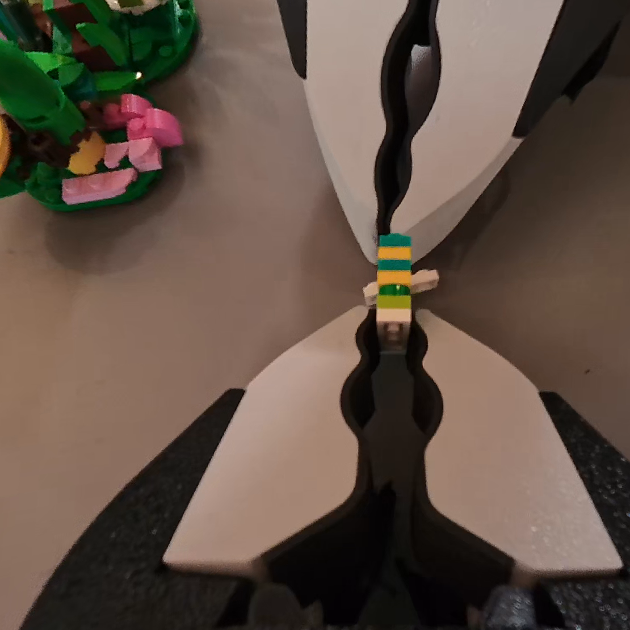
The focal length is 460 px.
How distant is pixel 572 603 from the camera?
0.05m

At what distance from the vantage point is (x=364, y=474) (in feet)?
0.24

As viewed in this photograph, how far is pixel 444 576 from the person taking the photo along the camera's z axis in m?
0.07

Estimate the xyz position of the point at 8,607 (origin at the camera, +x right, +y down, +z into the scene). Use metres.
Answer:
(-0.080, 0.081, 0.135)

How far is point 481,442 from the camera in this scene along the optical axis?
0.08 m

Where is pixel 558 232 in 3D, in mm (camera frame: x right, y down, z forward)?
(87, -28, 149)

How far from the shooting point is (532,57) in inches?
3.95

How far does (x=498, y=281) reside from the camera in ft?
0.48

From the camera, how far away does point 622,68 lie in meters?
0.17

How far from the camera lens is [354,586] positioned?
0.12 m

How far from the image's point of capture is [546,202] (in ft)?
0.51
